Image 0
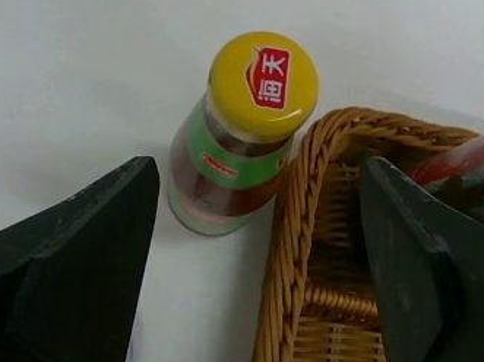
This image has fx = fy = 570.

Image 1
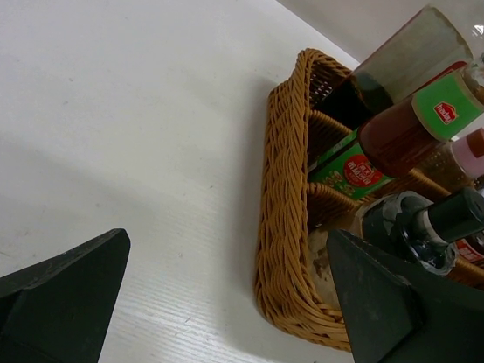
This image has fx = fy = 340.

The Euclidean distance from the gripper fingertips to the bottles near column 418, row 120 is 17.1 centimeters.
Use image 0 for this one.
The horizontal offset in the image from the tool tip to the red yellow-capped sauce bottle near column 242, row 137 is 0.5 centimeters left.
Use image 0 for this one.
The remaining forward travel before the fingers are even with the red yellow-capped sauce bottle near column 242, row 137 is 2.0 centimeters.
